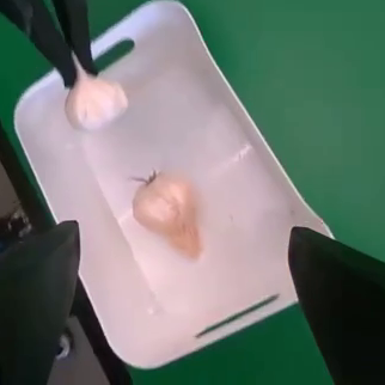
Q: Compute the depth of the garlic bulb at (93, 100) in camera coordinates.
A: 201 mm
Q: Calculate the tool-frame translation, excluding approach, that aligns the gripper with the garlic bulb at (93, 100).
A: 41 mm to the left, 20 mm up
